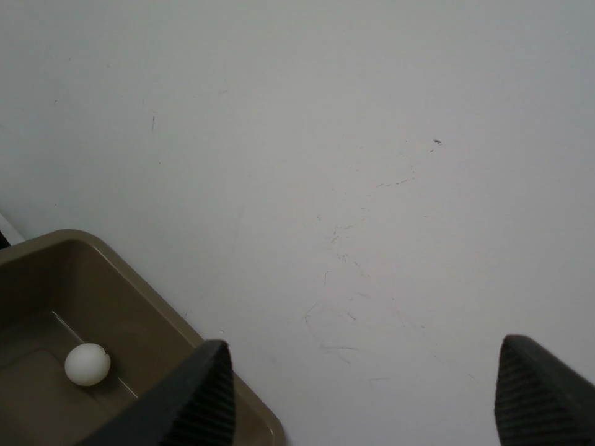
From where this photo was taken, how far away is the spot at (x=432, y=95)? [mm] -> Around 401 millimetres.
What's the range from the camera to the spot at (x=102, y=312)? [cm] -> Around 58.7 centimetres.
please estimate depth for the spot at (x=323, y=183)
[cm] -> Around 46.4 centimetres.
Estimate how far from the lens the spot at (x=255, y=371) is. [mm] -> Around 554 millimetres.
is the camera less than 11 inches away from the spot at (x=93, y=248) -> No.
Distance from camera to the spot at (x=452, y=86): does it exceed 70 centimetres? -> No.
